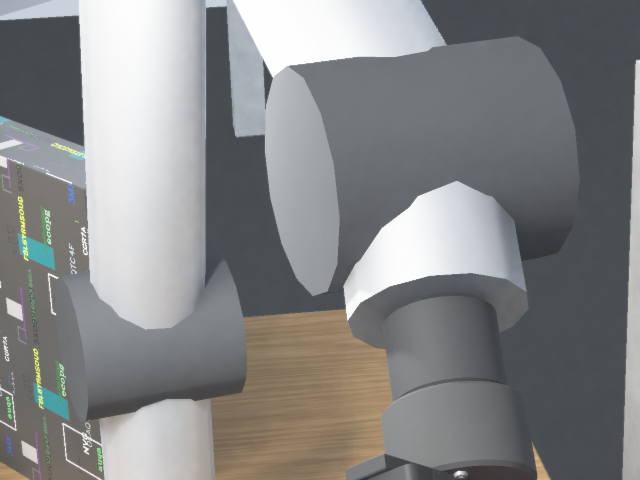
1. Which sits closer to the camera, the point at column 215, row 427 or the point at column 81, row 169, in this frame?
point at column 81, row 169
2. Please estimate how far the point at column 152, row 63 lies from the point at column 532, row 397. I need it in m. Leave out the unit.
2.18
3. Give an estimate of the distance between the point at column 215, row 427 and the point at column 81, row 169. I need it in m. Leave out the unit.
0.30
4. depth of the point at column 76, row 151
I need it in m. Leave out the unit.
1.27
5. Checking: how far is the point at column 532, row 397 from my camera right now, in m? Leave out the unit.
3.10
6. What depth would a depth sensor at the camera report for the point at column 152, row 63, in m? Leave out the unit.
1.00
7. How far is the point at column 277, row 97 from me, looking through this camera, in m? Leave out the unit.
0.74
